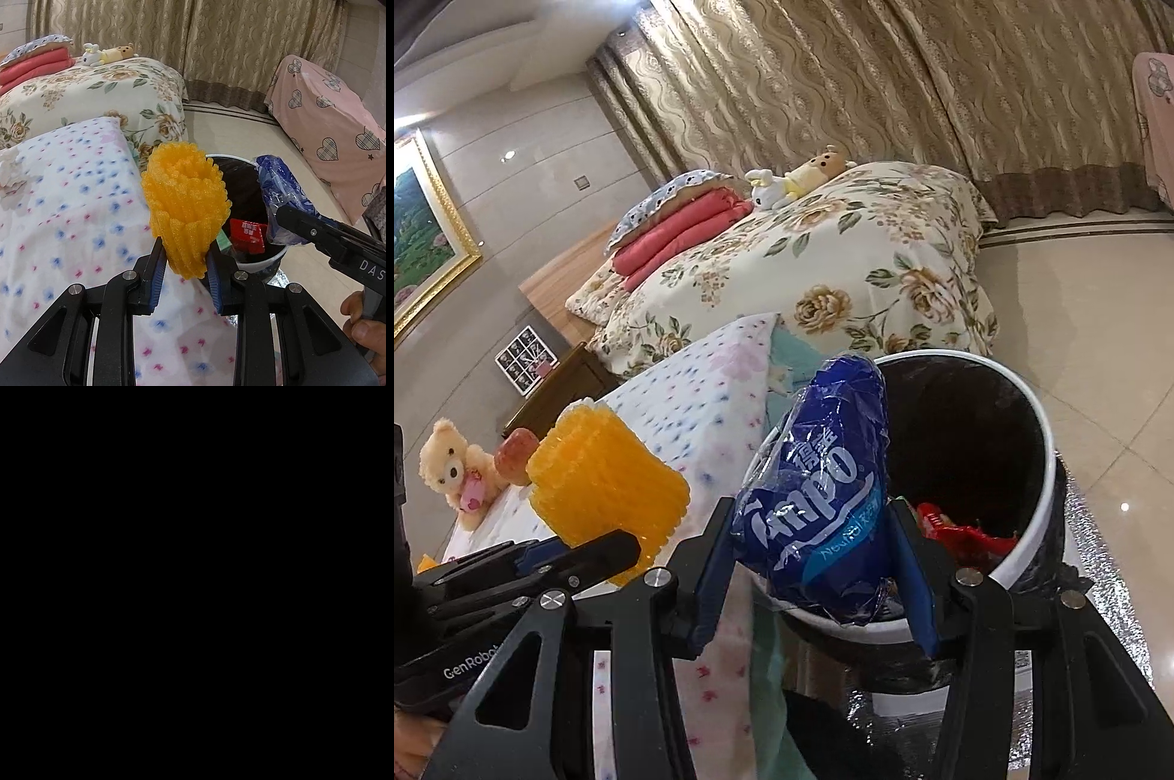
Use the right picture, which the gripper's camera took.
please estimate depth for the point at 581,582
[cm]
From where the picture was taken, the point at 581,582 is about 12.0cm away.
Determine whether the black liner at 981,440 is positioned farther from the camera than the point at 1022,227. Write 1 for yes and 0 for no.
0
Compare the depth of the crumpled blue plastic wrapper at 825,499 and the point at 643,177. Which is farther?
Of the two, the crumpled blue plastic wrapper at 825,499 and the point at 643,177, the farther is the point at 643,177.
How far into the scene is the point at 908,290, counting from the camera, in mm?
The point at 908,290 is at a depth of 717mm.
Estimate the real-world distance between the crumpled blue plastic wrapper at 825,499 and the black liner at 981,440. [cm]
The crumpled blue plastic wrapper at 825,499 and the black liner at 981,440 are 20.3cm apart.
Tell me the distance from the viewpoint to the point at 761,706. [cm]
The distance from the camera to the point at 761,706 is 14.7cm.
